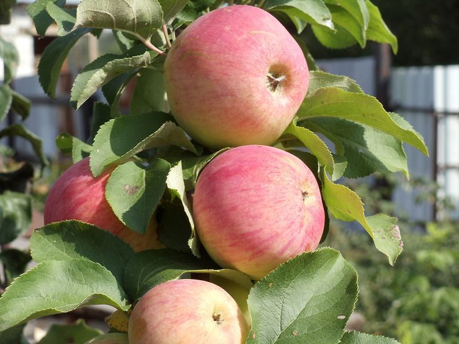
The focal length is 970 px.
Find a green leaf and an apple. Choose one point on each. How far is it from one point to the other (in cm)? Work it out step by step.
Green leaf: pixel (356, 112), depth ≈ 53.0 cm
Apple: pixel (236, 78), depth ≈ 49.9 cm
Gap across the image ≈ 6.8 cm
Depth gap = 53.0 - 49.9 = 3.1 cm
Distance = sqrt(gap across the image^2 + depth gap^2) = sqrt(6.8^2 + 3.1^2) = 7.5 cm
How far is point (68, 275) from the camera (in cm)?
47.8
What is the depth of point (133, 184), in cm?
50.7
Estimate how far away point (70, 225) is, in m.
0.502
